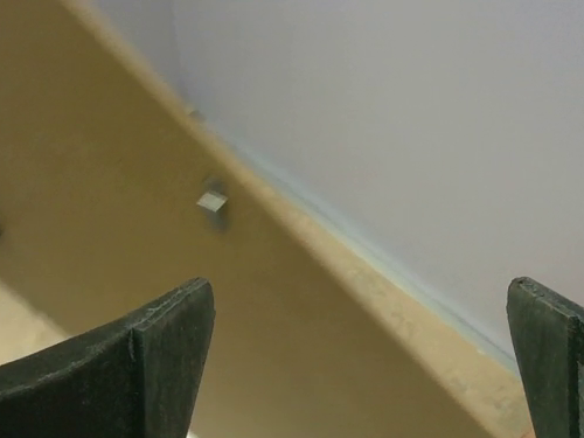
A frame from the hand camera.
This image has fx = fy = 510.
The picture puts point column 363, row 131 at a depth of 713 mm.
Of point column 199, row 341 and point column 105, row 293, nearest the camera position is point column 199, row 341.
From the lens, point column 36, row 132 is about 202 mm away.
The camera sees point column 319, row 34 at a depth of 694 mm.
The picture puts point column 122, row 335 at a depth of 101 mm.
